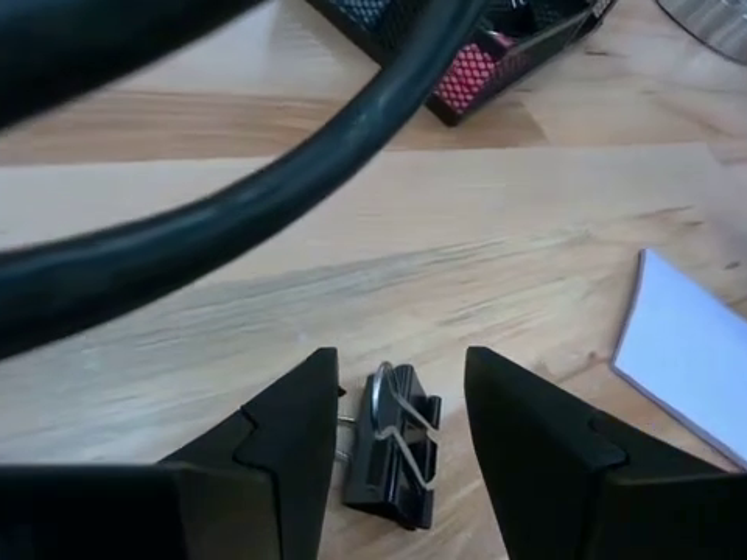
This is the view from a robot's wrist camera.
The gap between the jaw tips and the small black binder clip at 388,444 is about 0.6 inches.
